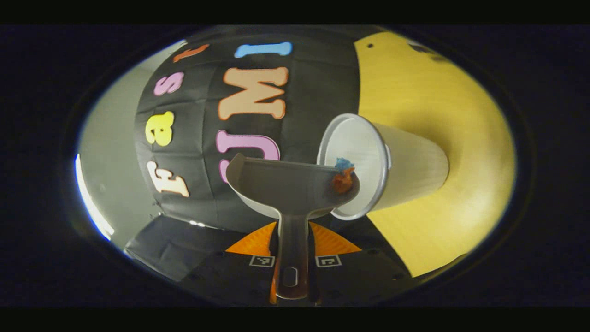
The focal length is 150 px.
Input: Pixel x=314, y=269 is less than 120 millimetres from camera, true? Answer yes or no.
Output: yes
Input: Could you tell me how far apart pixel x=235, y=250 and pixel x=318, y=249 really are, in millimeters?
Output: 55 millimetres
Input: Compute the depth of pixel x=361, y=251 in camera coordinates. Use millimeters.
Output: 66 millimetres
Input: How far back from the lens is pixel x=256, y=254, in millimeters?
Output: 75 millimetres
Input: Quick one: pixel x=196, y=207 nearer the lens than pixel x=318, y=249? Answer yes or no.
Output: no
Input: What's the depth to pixel x=235, y=250, in millimeters?
Output: 77 millimetres
Input: What is the depth value of pixel x=244, y=273, in millimeters?
Output: 50 millimetres
Input: Q: distance between pixel x=314, y=269 and pixel x=256, y=254, in millimeters?
Output: 40 millimetres
